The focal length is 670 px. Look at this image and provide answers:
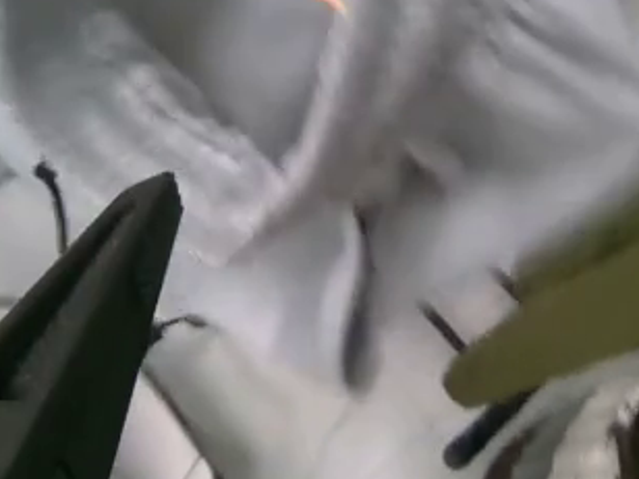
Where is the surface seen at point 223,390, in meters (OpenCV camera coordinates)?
(-0.143, 0.230, 1.057)

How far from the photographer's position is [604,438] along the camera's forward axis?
65.0 cm

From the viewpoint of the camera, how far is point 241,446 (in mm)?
1034

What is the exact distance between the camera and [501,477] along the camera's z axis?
0.944 metres

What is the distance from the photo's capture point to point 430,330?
1.128 metres

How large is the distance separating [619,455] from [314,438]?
522 mm

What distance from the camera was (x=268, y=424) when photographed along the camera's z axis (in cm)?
104.8

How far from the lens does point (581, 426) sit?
73.3 centimetres

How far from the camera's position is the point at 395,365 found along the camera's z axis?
1106 millimetres

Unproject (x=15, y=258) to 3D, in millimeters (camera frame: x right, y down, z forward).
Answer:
(-467, 27, 1090)

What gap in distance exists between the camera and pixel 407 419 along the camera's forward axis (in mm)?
1073

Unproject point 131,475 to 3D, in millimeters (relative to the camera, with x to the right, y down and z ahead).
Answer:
(-203, 259, 772)

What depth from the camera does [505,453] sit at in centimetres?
100.6
